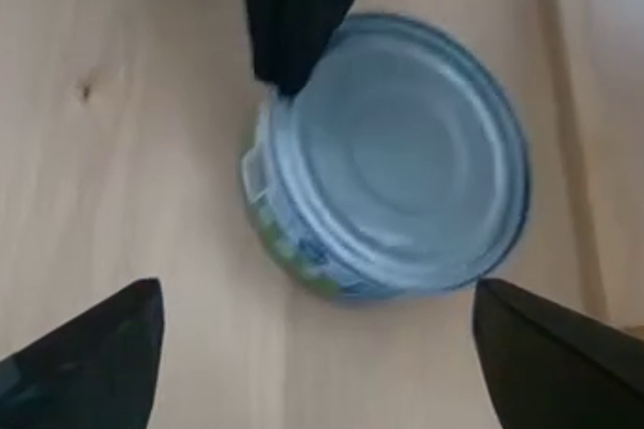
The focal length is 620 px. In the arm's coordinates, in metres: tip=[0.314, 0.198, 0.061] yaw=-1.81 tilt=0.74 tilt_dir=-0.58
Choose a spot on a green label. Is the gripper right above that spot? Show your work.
Green label: pixel (309, 256)
Spot straight below the gripper: (231, 354)
Gap right in the picture ≈ 0.016 m
Gap up in the picture ≈ 0.024 m
Picture right, in the arm's axes = (cos(yaw), sin(yaw)) = (cos(-1.81), sin(-1.81)) = (-0.237, -0.972)
Picture up, in the arm's axes = (-sin(yaw), cos(yaw)) = (0.972, -0.237)
Move = gap right × picture right + gap up × picture up = 0.016 × (-0.237, -0.972) + 0.024 × (0.972, -0.237) = (0.020, -0.021) m
Goal = tip + move = (0.314, 0.198) + (0.020, -0.021) = (0.334, 0.177) m
Length of the move = √(0.020² + (-0.021)²) = 0.029 m
Lined up (within 0.02 m)? 0.029 ≥ 0.02, so no
